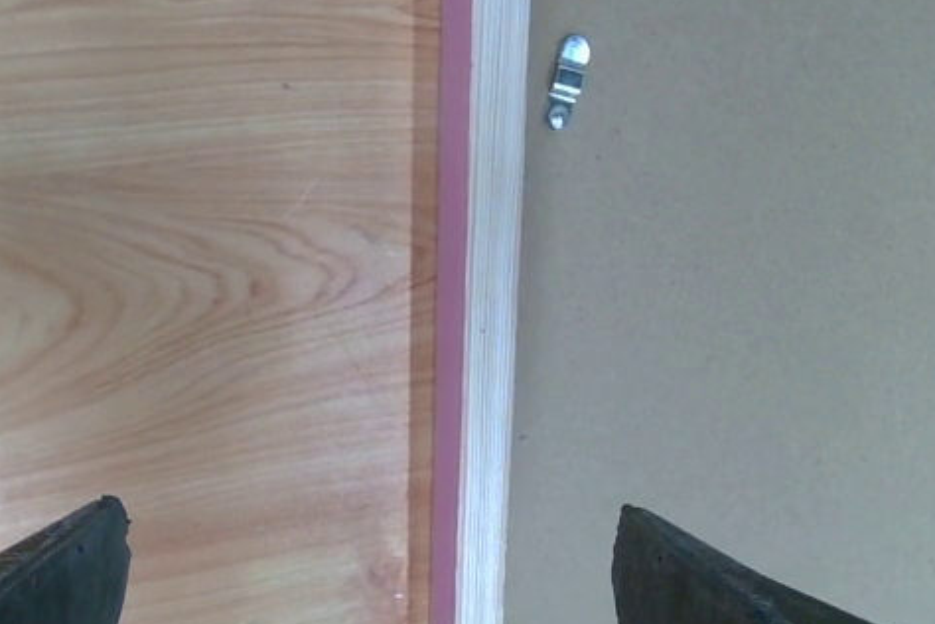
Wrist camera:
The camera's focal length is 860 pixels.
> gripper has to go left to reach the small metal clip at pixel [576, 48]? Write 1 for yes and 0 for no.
0
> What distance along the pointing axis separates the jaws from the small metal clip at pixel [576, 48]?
13.7 centimetres.
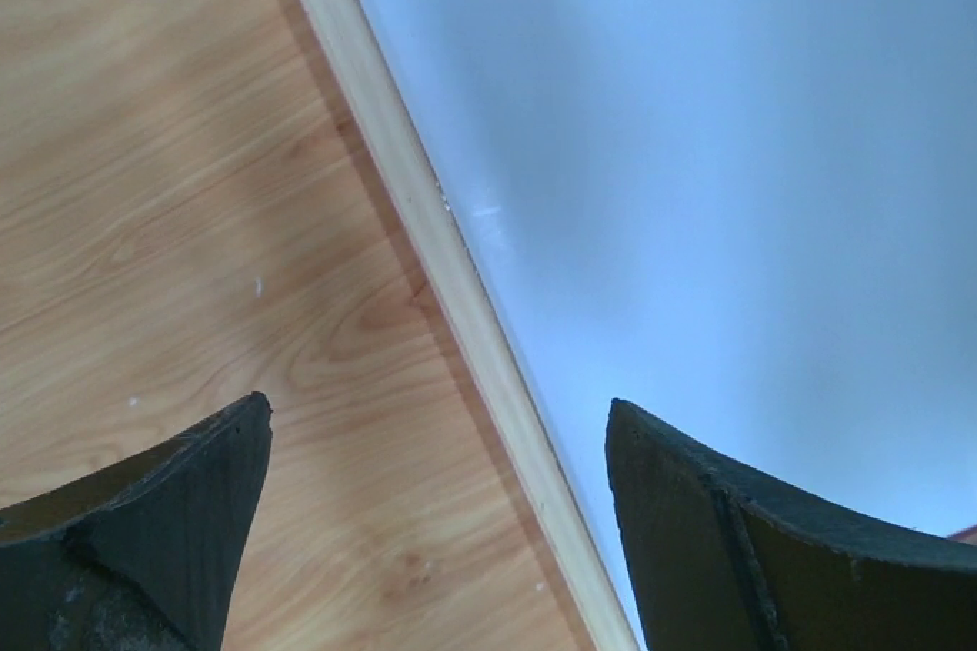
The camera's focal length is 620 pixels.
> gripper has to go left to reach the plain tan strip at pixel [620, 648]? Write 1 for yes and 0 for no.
0
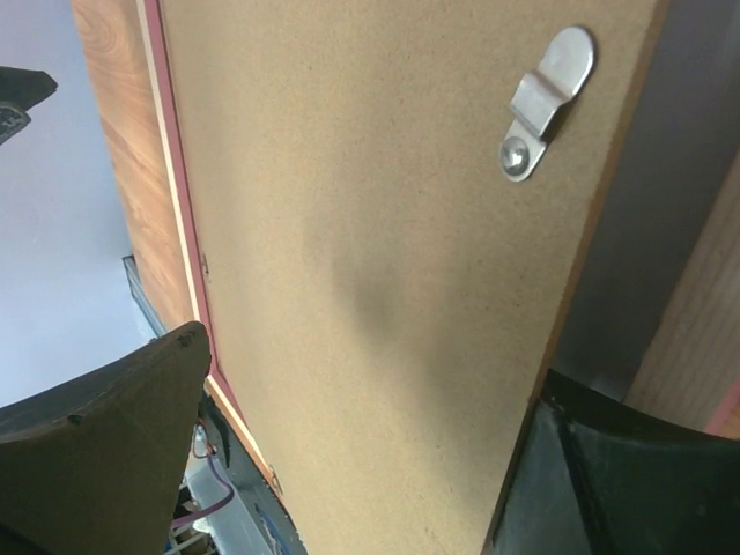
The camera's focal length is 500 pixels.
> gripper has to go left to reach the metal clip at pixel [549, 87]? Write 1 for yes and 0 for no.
0
